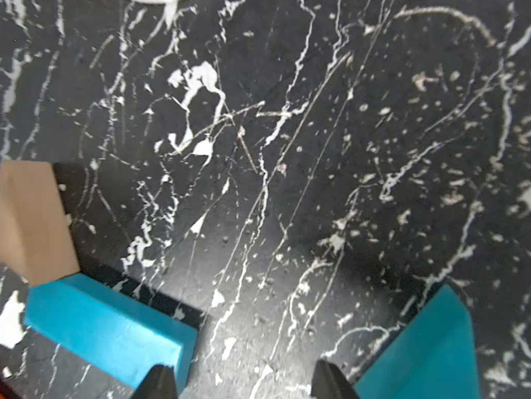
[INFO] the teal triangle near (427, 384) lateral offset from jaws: right by 5.4 centimeters
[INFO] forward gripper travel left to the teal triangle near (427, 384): 0.5 centimeters
